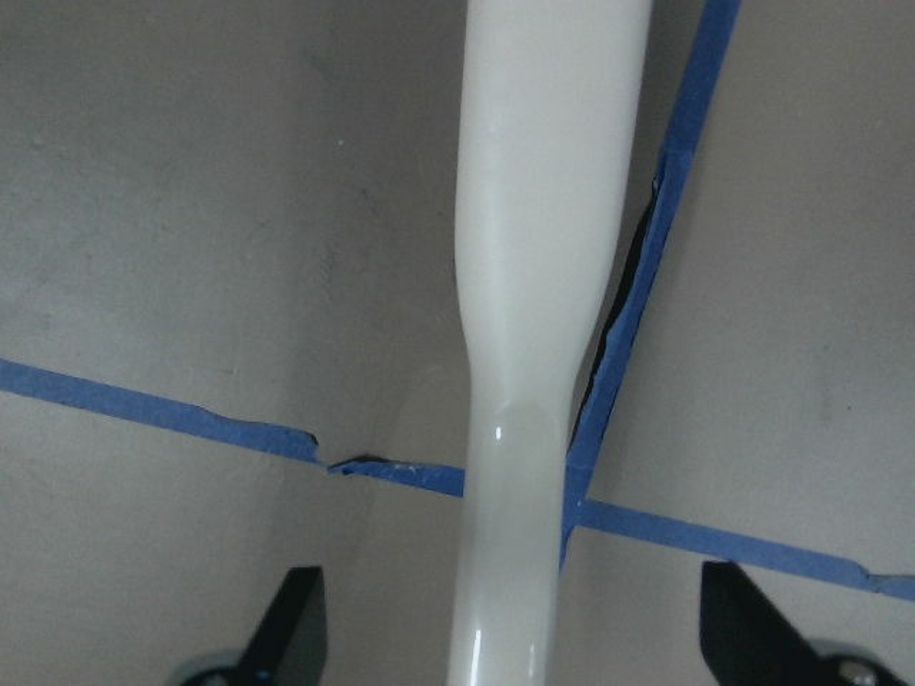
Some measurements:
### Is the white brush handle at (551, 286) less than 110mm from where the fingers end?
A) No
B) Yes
B) Yes

